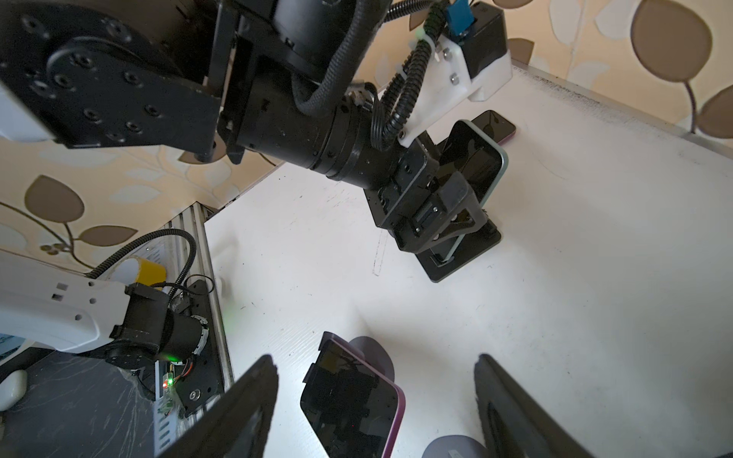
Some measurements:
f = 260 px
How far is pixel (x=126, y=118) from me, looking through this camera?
5 inches

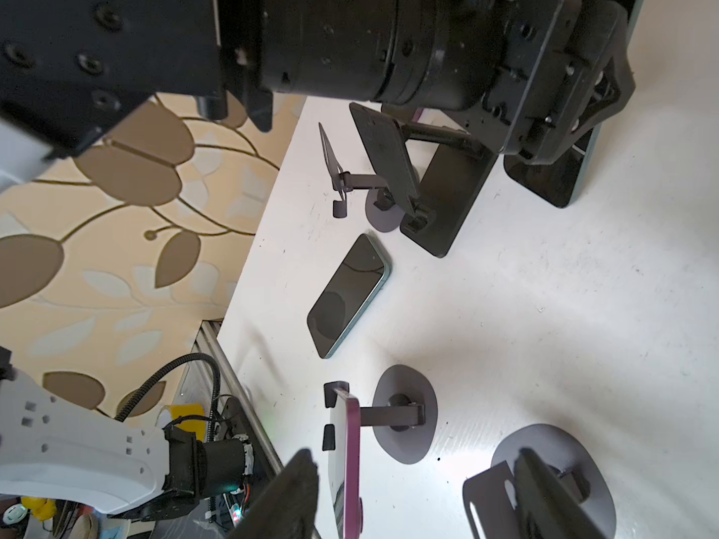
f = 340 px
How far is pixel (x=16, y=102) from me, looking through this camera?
5 inches

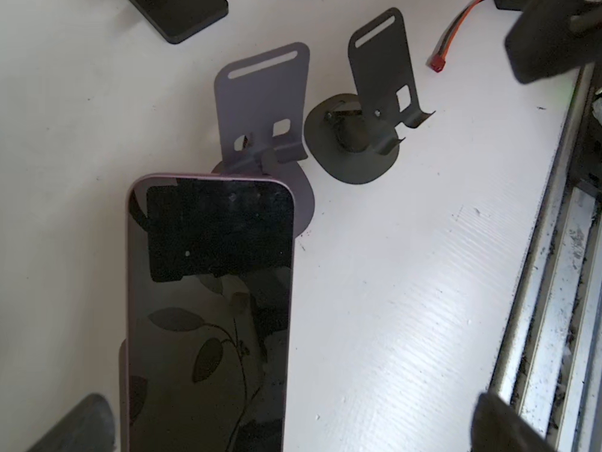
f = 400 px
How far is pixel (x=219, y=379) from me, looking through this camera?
7 inches

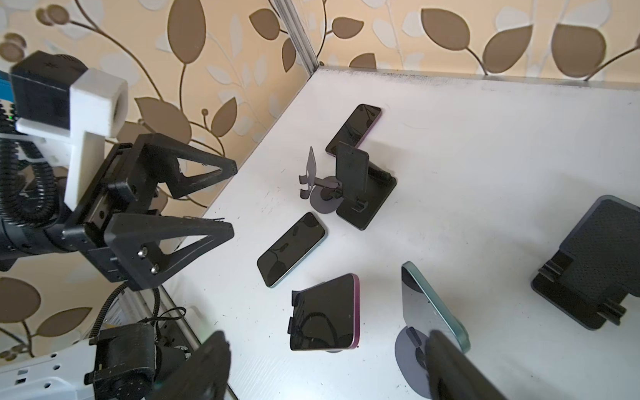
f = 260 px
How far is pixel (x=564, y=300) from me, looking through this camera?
12 inches

